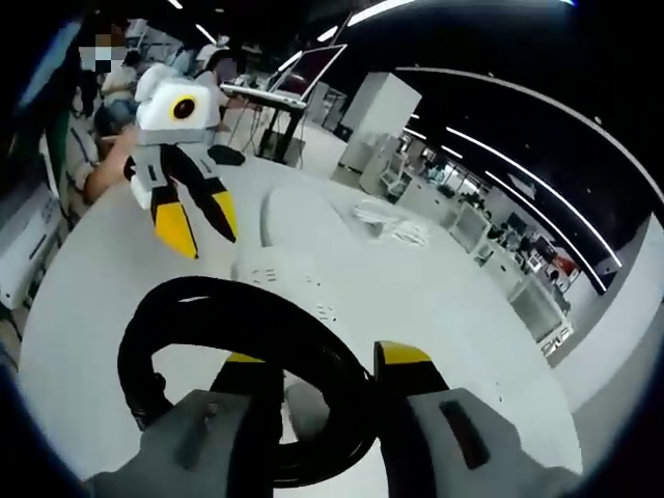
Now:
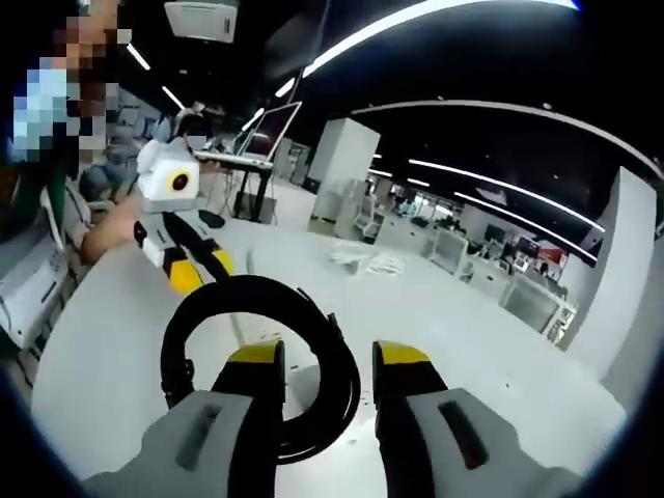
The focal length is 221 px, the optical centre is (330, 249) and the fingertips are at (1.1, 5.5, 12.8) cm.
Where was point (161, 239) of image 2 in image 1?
[151, 176]
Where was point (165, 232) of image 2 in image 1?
[159, 168]
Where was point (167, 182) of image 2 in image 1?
[167, 108]
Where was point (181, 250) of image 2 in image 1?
[172, 190]
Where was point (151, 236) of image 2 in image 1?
[141, 172]
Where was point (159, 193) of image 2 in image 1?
[156, 122]
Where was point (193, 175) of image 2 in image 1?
[202, 102]
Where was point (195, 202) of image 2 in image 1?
[213, 136]
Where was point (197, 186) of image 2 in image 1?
[207, 115]
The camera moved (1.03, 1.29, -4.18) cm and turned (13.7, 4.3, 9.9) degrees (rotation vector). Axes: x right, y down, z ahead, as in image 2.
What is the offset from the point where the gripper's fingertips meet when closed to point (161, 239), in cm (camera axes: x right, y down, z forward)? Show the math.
In image 1: (151, 176)
Lens distortion: too large to triangulate
Estimated depth ≈ 17.6 cm
Right of the camera ≈ -17.2 cm
Down from the camera ≈ -1.0 cm
Offset = (right, down, depth) - fingertips = (-17.2, -1.0, 17.6) - (1.1, 5.5, 12.8) = (-18.3, -6.5, 4.8) cm
Between the fingers? no
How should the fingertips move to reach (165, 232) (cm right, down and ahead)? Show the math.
In image 1: (159, 168)
Lens distortion: too large to triangulate
Estimated depth ≈ 18.4 cm
Right of the camera ≈ -17.3 cm
Down from the camera ≈ -1.7 cm
Offset = (right, down, depth) - fingertips = (-17.3, -1.7, 18.4) - (1.1, 5.5, 12.8) = (-18.4, -7.2, 5.6) cm
Between the fingers? no
